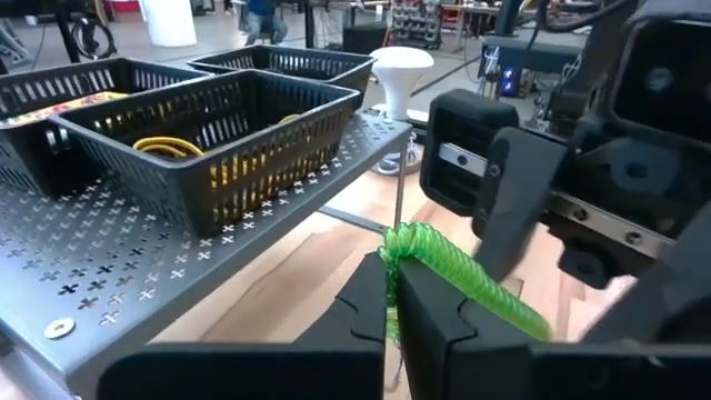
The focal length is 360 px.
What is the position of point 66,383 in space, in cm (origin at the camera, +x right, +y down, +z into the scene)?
(-10.9, 6.7, 13.3)

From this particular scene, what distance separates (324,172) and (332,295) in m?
0.135

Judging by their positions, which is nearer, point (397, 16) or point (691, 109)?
point (691, 109)

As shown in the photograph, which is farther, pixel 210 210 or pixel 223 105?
pixel 223 105

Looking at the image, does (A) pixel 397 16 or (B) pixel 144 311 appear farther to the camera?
(A) pixel 397 16

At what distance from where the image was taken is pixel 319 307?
1.091 feet

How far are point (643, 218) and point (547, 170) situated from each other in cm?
4.3

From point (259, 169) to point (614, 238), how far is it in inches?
6.93

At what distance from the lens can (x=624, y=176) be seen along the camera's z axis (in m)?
0.135

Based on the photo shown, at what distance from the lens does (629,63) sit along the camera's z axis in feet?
0.411

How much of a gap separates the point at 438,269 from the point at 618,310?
0.163 ft

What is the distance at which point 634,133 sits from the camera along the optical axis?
0.132 m

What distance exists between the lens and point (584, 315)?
0.333 meters

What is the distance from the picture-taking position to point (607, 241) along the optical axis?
0.147m

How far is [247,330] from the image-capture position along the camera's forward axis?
0.302 metres

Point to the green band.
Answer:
(460,278)

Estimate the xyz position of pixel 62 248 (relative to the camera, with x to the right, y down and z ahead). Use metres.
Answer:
(-0.154, 0.023, 0.185)

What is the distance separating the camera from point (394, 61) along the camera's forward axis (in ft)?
1.607
